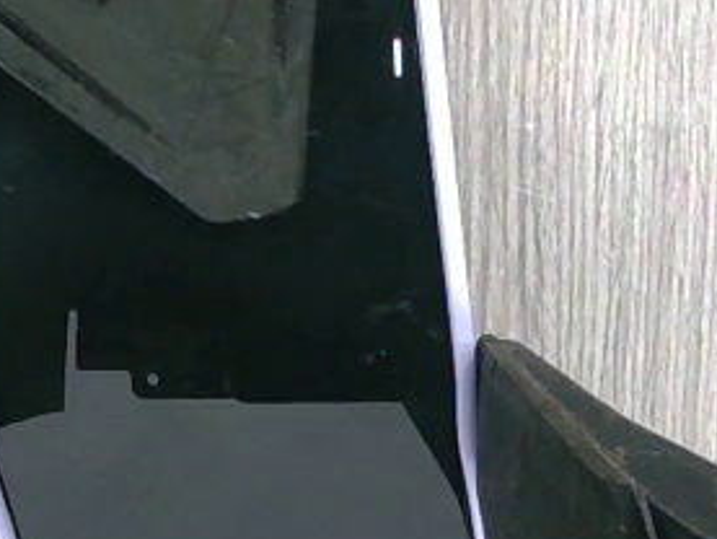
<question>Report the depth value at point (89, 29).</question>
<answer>Roughly 9.7 cm.</answer>
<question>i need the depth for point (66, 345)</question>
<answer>Somewhere near 13.8 cm.</answer>
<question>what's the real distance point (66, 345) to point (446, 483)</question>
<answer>Around 5.9 cm.</answer>
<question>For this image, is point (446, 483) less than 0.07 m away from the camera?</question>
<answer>No.</answer>
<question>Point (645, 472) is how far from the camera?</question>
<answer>9.6 cm from the camera.</answer>
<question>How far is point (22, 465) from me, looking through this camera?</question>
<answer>That's 14.4 cm.</answer>
